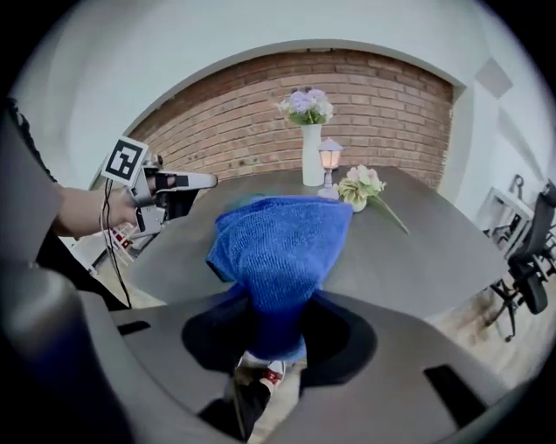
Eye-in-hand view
Q1. From the camera's point of view, how much farther is the spot at <229, 282> than the cloth seen at <282, 248>?
A1. 13.9 cm.

Q2. Looking at this photo, what's the depth of the spot at <336, 172>?
A2. 63.8 cm.

Q3. What's the depth to the spot at <380, 278>?
A3. 18.6 cm.

Q4. how far the cloth seen at <282, 248> from the spot at <380, 278>
A4. 21.6 cm.

